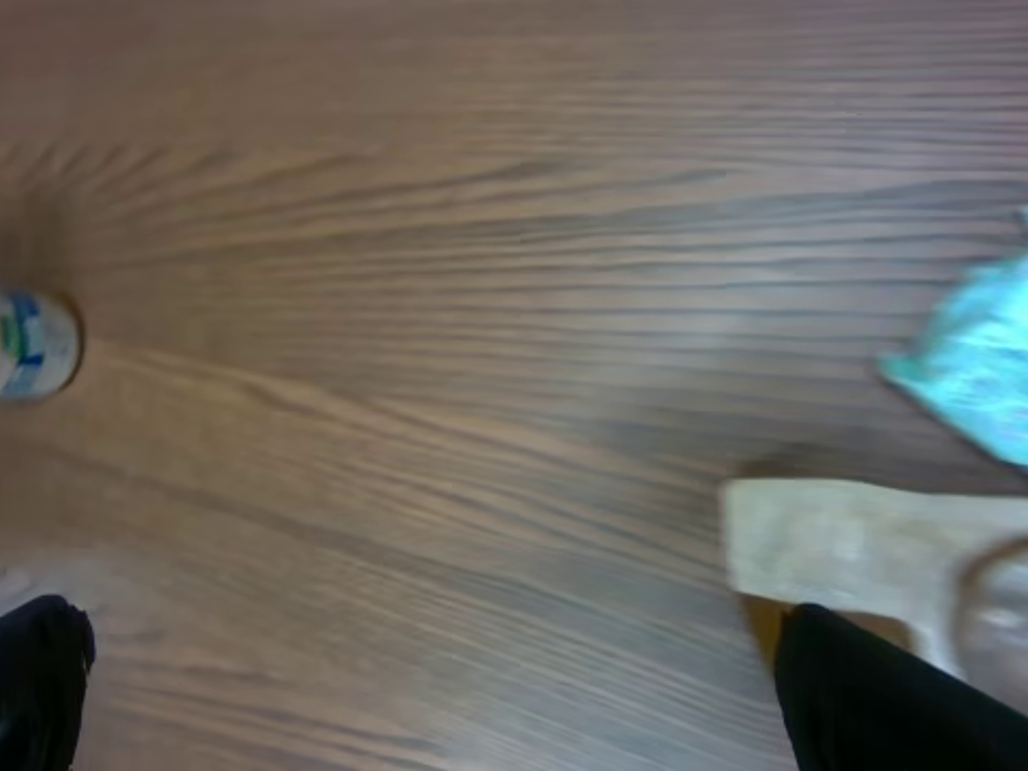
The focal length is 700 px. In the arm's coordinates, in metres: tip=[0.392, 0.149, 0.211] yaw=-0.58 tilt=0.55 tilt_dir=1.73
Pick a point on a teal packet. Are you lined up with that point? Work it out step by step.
Teal packet: pixel (1020, 363)
Spot straight below the gripper: (644, 452)
Gap right in the image ≈ 0.122 m
Gap up in the image ≈ 0.040 m
Image right, in the arm's axes = (cos(yaw), sin(yaw)) = (cos(-0.58), sin(-0.58)) = (0.836, -0.548)
Image up, in the arm's axes = (-sin(yaw), cos(yaw)) = (0.548, 0.836)
Move = gap right × image right + gap up × image up = 0.122 × (0.836, -0.548) + 0.040 × (0.548, 0.836) = (0.124, -0.033) m
Target = tip + move = (0.392, 0.149) + (0.124, -0.033) = (0.516, 0.116) m
Length of the move = √(0.124² + (-0.033)²) = 0.128 m
Lined up (within 0.02 m)? 0.128 ≥ 0.02, so no
